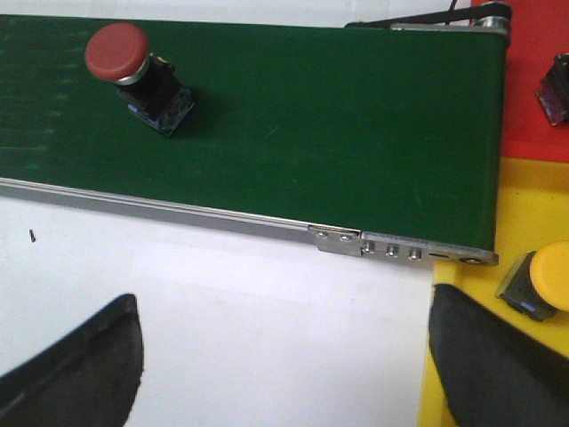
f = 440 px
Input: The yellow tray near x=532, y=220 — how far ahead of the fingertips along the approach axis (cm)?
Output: 20.0 cm
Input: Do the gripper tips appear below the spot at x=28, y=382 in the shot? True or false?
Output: false
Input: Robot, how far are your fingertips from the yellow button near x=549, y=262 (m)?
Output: 0.191 m
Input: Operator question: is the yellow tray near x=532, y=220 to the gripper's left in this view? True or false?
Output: false
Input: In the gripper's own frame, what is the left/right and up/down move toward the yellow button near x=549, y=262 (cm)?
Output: right: 14.3 cm; down: 4.4 cm
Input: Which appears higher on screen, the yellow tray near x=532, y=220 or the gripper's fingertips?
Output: the yellow tray near x=532, y=220
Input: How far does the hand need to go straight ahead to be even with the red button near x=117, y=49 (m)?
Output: 0.172 m
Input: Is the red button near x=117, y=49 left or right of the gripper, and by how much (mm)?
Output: left: 99 mm
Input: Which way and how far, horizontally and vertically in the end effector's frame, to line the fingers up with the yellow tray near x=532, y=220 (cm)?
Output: right: 17.8 cm; down: 5.3 cm
